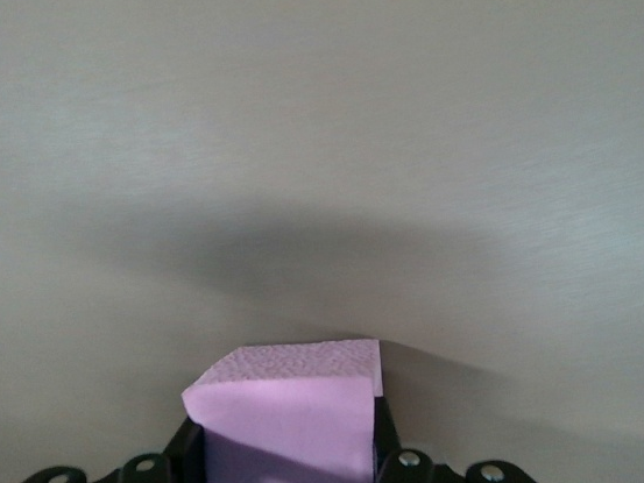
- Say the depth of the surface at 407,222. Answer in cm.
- Around 18 cm
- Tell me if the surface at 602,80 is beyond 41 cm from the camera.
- No
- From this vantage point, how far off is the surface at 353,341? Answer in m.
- Around 0.18 m
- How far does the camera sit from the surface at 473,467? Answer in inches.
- Around 4 in
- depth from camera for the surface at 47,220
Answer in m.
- Around 0.23 m
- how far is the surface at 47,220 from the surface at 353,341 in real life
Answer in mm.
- Around 167 mm
